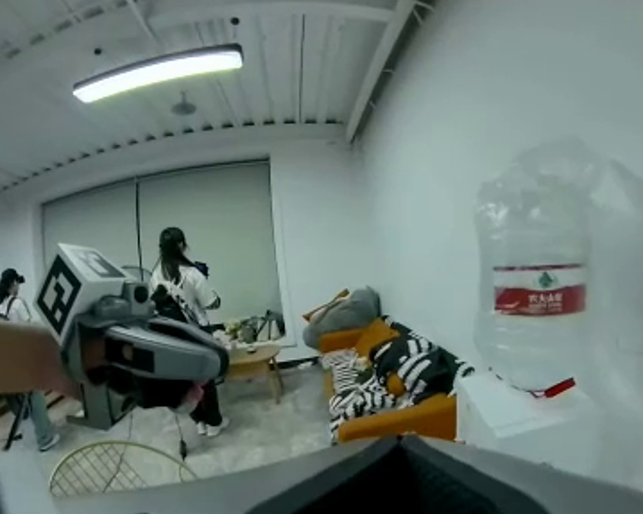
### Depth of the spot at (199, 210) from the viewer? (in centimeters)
approximately 371 centimeters

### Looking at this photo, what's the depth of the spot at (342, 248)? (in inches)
approximately 136 inches

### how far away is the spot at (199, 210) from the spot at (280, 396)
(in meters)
approximately 2.59 meters

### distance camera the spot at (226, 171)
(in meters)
approximately 3.75 meters

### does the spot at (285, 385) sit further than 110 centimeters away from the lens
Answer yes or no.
yes

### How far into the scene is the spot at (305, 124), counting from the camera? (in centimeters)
approximately 355 centimeters

